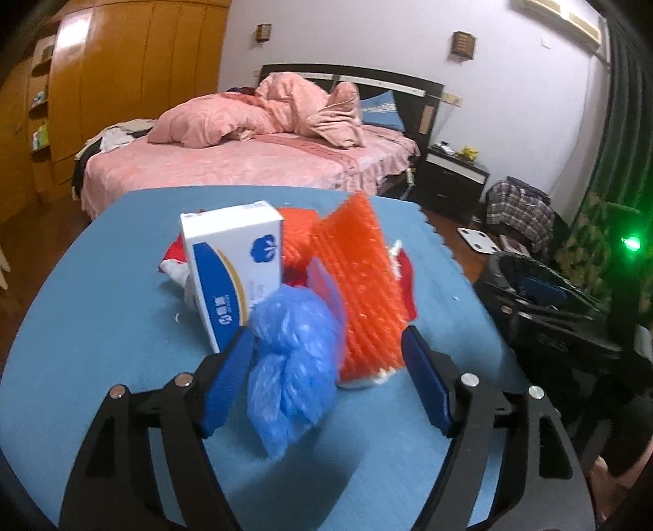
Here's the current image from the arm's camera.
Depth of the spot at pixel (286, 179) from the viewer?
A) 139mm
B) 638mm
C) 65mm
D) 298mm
B
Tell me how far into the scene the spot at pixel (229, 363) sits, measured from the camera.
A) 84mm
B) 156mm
A
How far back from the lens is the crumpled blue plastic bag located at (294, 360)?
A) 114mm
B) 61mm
A
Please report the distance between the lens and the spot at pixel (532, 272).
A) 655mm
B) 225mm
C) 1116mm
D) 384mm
D
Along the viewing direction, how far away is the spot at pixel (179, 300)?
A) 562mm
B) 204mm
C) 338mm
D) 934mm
B
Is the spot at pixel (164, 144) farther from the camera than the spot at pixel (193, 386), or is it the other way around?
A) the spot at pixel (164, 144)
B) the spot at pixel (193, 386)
A
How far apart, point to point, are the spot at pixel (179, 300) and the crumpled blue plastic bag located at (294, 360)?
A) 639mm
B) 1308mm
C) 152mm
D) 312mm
C
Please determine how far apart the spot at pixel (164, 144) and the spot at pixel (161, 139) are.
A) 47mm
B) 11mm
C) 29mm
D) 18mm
A
